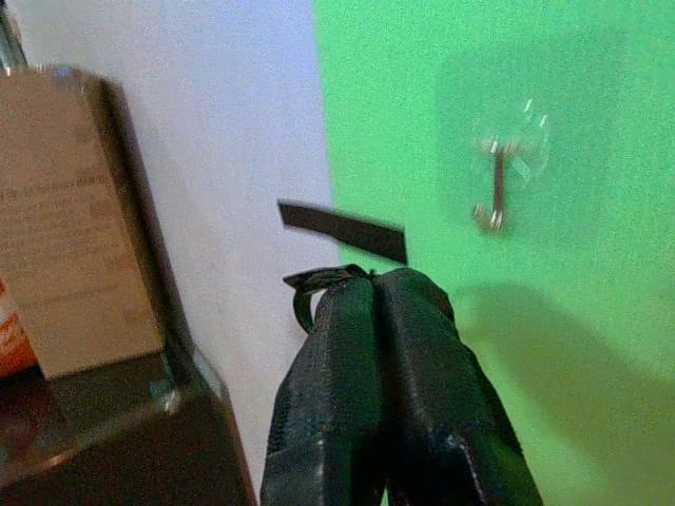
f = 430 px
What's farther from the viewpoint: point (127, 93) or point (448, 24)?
point (127, 93)
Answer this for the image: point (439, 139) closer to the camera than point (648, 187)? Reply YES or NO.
NO.
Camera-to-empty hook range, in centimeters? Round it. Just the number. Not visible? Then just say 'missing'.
13
